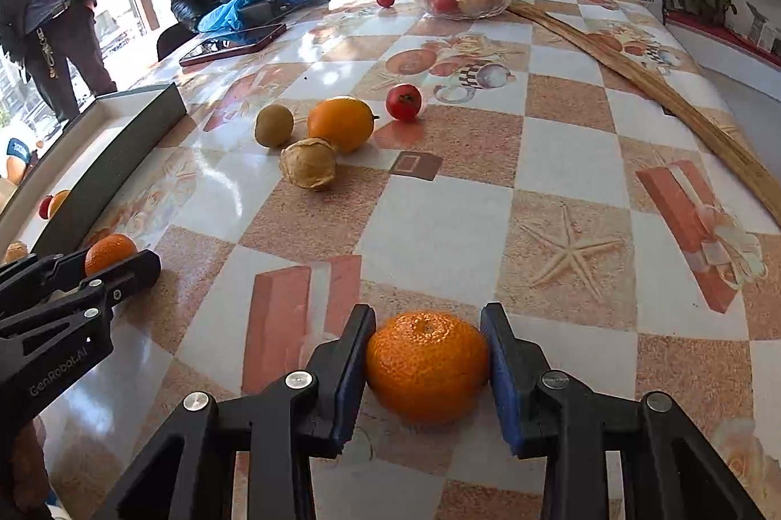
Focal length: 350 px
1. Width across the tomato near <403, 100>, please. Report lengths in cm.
approx. 2.2 cm
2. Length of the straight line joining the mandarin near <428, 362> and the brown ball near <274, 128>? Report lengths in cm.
approx. 16.9 cm
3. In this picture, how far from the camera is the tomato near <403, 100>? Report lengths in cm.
approx. 20.1 cm
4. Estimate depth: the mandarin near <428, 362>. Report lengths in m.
approx. 0.086 m
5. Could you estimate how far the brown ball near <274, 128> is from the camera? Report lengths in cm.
approx. 19.2 cm
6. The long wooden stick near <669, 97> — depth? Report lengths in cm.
approx. 20.4 cm
